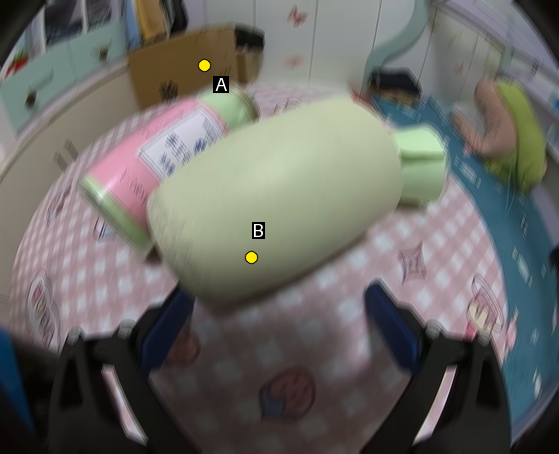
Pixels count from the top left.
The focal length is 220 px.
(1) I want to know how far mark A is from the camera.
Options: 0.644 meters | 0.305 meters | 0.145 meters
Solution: 0.644 meters
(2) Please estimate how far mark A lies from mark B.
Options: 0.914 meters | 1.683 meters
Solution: 0.914 meters
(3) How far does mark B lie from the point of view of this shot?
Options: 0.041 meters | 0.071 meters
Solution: 0.071 meters
